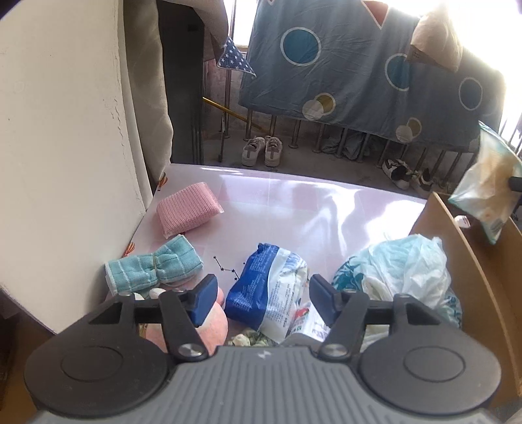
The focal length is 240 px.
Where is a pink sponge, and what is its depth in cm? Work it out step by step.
Position in the image: (189, 208)
Edge pixels: (160, 223), (213, 195)
Apparent size = √((213 − 160)² + (223 − 195)²) = 60 px
Physical size ≈ 10.6 cm
Depth = focal length × physical size / apparent size = 240 × 10.6 / 60 = 42.4 cm
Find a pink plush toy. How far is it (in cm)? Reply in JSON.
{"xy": [212, 331], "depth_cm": 23.5}
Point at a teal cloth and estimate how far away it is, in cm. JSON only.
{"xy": [176, 261], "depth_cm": 32.5}
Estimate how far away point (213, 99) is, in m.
1.370
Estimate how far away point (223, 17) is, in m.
0.357
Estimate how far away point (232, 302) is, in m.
0.281
